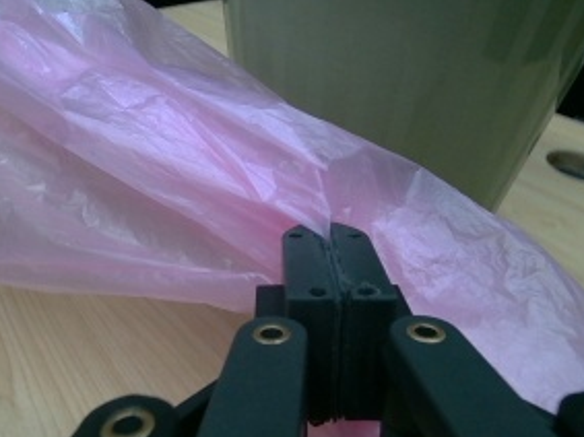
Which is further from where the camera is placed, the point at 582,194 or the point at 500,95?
the point at 582,194

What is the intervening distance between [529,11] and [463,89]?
3.3 centimetres

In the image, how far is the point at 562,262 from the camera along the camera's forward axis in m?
0.263

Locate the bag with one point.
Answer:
(161, 155)

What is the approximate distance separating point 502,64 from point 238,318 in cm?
15.6

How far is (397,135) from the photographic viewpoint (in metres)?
0.193

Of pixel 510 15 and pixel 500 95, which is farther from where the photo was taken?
pixel 500 95

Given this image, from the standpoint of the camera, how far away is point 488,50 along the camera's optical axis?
0.163m

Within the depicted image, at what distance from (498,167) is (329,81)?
86 mm

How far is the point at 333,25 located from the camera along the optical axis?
17.5cm

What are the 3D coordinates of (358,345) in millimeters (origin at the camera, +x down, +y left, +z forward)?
(23, -12, 79)

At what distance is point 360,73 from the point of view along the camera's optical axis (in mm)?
182

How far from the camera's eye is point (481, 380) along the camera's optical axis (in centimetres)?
5.9

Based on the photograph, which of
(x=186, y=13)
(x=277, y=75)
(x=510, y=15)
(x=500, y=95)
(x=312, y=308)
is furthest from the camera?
(x=186, y=13)

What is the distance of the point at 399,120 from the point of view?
0.188m

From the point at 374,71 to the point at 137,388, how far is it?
162 millimetres

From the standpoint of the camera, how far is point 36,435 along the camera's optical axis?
0.166 m

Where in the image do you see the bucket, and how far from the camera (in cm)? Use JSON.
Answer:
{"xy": [407, 75], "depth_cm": 17.5}

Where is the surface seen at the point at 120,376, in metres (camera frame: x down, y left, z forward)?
(0.068, 0.073, 0.189)
